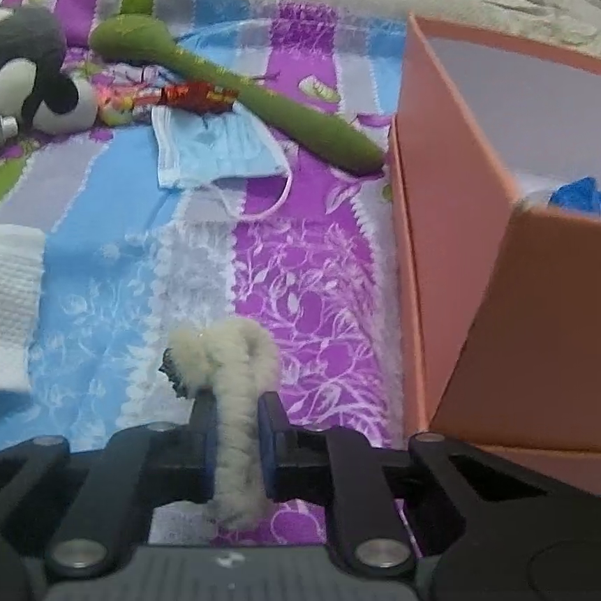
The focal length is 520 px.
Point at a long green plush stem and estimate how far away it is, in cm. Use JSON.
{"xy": [125, 39], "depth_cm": 55.9}
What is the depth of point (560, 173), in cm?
37.8
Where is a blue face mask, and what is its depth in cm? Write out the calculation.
Position in the image: (218, 146)
Edge pixels: (157, 164), (287, 160)
Apparent span = sqrt((287 - 157)**2 + (164 - 160)**2) = 130 px
Real span ~ 9.5 cm
Depth = focal length * real span / apparent span = 520 * 9.5 / 130 = 38.0 cm
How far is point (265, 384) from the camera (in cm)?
15.4
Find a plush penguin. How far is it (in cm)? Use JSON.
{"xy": [1, 61], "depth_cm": 42.0}
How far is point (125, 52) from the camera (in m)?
0.560
